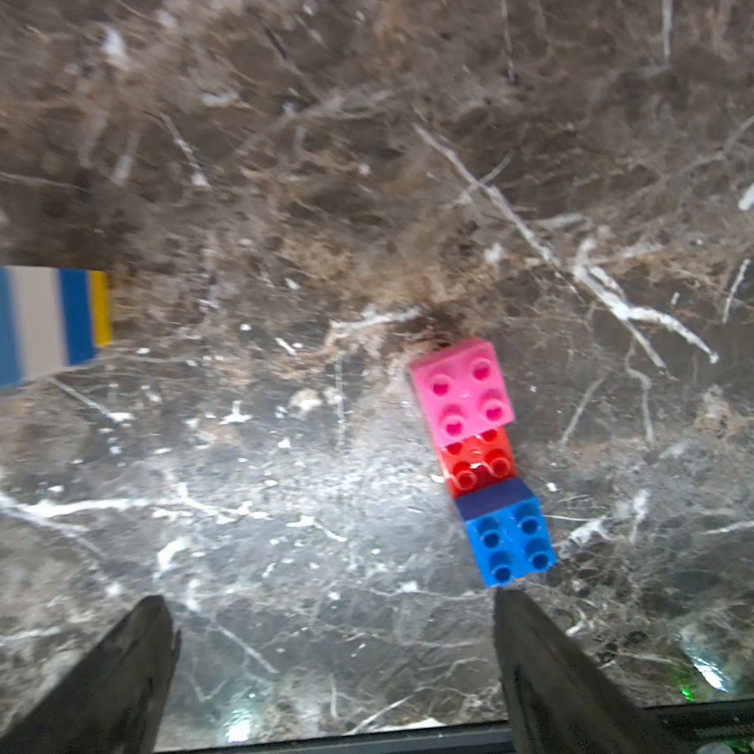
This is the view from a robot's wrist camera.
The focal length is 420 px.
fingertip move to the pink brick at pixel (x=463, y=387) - 5 cm right, 1 cm up, 8 cm forward
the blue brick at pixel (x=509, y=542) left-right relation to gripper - right
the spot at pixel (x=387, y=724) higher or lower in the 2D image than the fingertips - lower
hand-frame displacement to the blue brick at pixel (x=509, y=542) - 7 cm right, 5 cm down, 7 cm forward
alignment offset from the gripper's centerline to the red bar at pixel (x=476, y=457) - 6 cm right, 3 cm down
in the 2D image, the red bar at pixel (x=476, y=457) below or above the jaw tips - above
